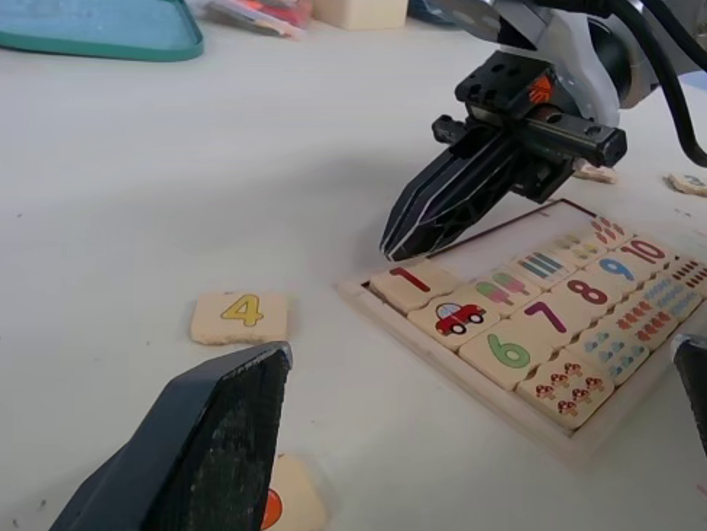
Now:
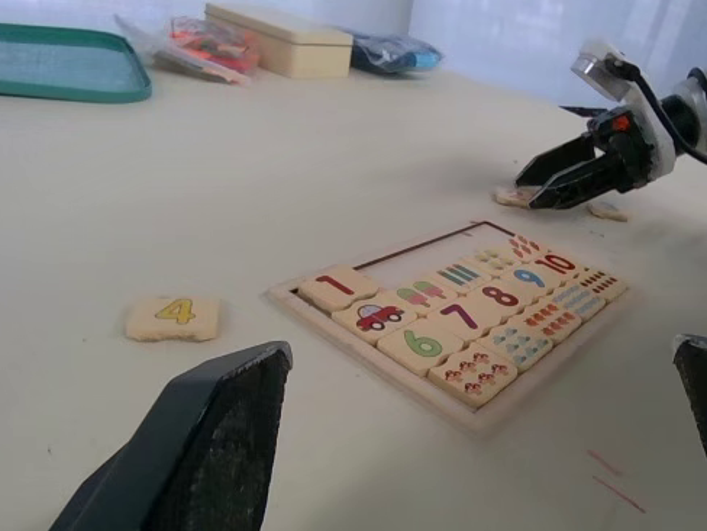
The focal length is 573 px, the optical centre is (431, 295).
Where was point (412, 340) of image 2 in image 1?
[496, 346]
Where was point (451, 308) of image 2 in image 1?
[535, 307]
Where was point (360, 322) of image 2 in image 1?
[439, 325]
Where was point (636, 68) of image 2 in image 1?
moved
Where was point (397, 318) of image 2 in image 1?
[479, 319]
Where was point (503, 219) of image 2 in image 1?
[582, 196]
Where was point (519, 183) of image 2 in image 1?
hidden
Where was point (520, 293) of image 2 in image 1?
[609, 288]
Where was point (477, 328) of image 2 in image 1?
[566, 332]
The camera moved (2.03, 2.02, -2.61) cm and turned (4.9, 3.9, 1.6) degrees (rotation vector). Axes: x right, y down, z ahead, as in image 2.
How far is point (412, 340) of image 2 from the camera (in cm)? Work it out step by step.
In image 1: (496, 346)
Lens distortion: small
Corrected for the turn = (496, 346) rotated by (-4.9, -3.9, -1.6) degrees = (459, 394)
Parallax in y = 394 - 340 = 54 px
Pixels from centre = 394 - 295 = 99 px
Depth = (focal length * move down - pixels from centre * move ahead) / parallax = (573 * 2.02 - 99 * (-2.61)) / 54 = (1157.46 - (-258.39)) / 54 = 1415.85 / 54 = 26.2 cm
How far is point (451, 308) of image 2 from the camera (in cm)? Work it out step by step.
In image 1: (535, 307)
Lens distortion: small
Corrected for the turn = (535, 307) rotated by (-4.9, -3.9, -1.6) degrees = (497, 354)
Parallax in x = 497 - 451 = 46 px
Pixels from centre = 497 - 431 = 66 px
Depth = (focal length * move right - pixels from centre * move ahead) / parallax = (573 * 2.03 - 66 * (-2.61)) / 46 = (1163.19 - (-172.26)) / 46 = 1335.45 / 46 = 29.0 cm
